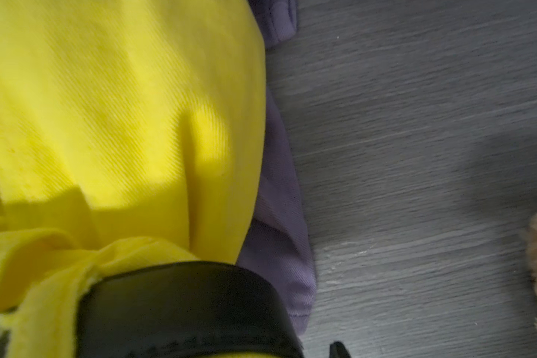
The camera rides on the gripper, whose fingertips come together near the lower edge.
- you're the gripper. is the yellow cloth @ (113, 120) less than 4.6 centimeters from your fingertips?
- No
